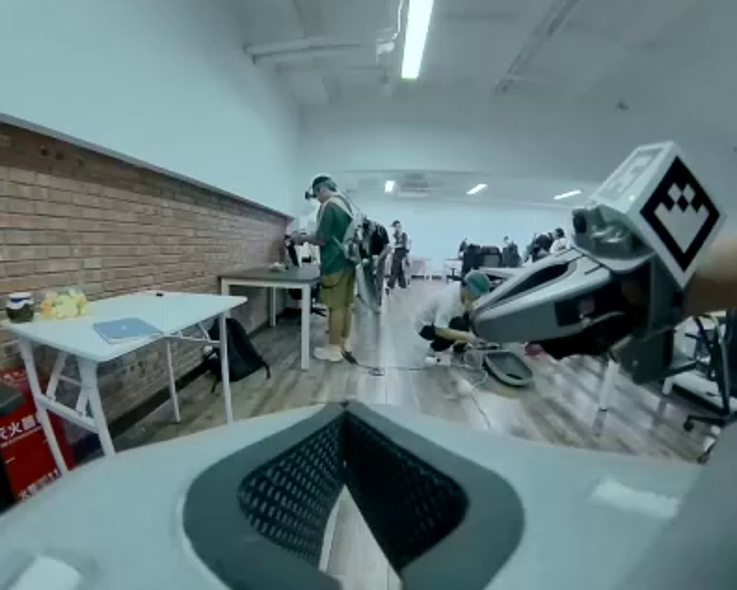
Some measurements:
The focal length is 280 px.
Where in the image do you see a ceiling tube, and how far from the camera (in centimeters)? Don't guess: give "can't see it" if it isn't shown. -> <414, 34>, 180 cm
Tell me how far into the scene the spot at <272, 146> sits, measured from the camera. Tell me briefly. -> Its depth is about 275 cm.
